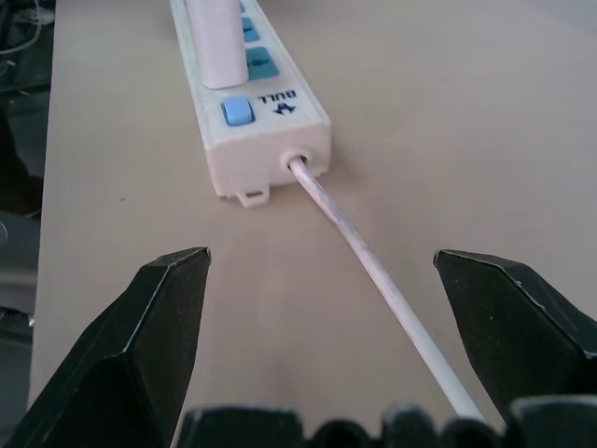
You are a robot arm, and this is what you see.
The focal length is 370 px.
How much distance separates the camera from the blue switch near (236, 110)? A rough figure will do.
0.17 m
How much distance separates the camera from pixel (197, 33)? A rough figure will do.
0.17 m
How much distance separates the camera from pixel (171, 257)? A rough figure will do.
0.09 m
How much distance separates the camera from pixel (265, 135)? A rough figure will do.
0.16 m
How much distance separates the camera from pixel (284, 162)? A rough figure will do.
0.17 m
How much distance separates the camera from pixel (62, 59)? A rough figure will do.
0.29 m
